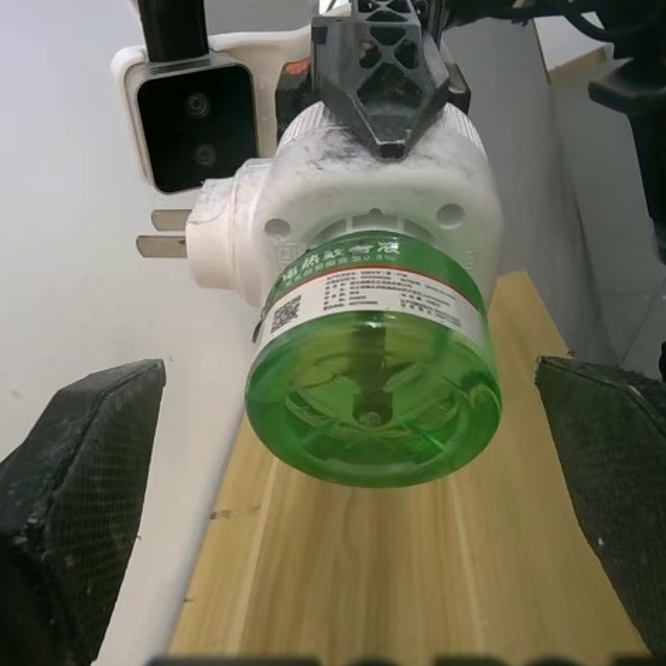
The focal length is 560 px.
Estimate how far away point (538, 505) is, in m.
0.32
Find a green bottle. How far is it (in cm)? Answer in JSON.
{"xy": [374, 392], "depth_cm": 9.2}
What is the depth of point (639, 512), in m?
0.07
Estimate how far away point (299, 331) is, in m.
0.09
